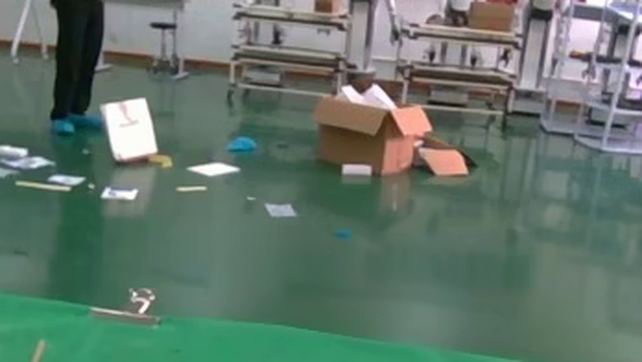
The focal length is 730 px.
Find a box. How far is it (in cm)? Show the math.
Position in the image: (358, 135)
Edge pixels: (319, 131), (414, 142)
Size in pixels = √((414 − 319)² + (142 − 131)²) = 96 px
Physical size ≈ 55.3 cm
Depth = focal length × physical size ÷ size in pixels = 730 × 55.3 ÷ 96 = 420.5 cm
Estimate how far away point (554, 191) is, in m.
4.300
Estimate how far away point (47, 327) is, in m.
0.726
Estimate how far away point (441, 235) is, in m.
3.465
